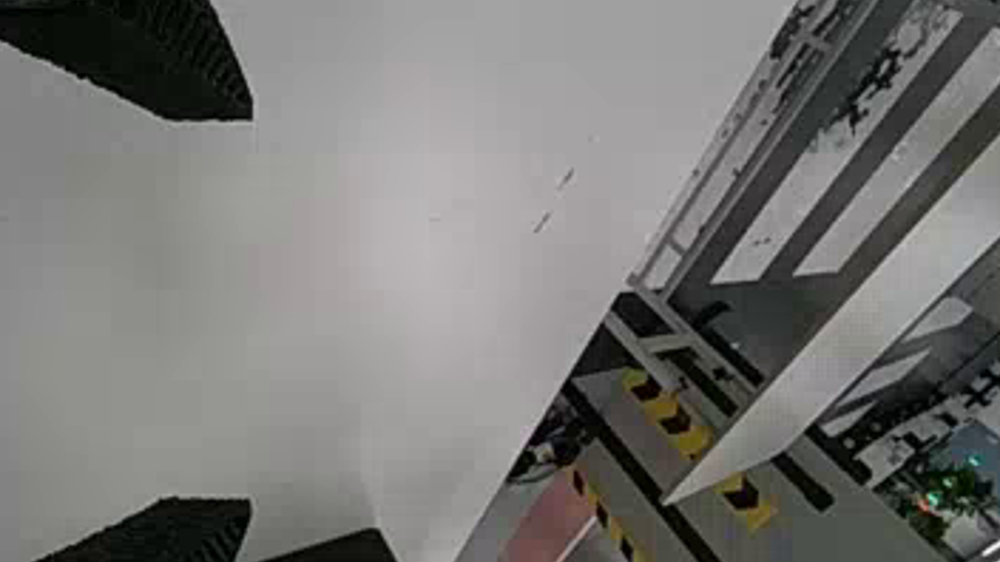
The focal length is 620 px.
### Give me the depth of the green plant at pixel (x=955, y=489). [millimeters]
8774

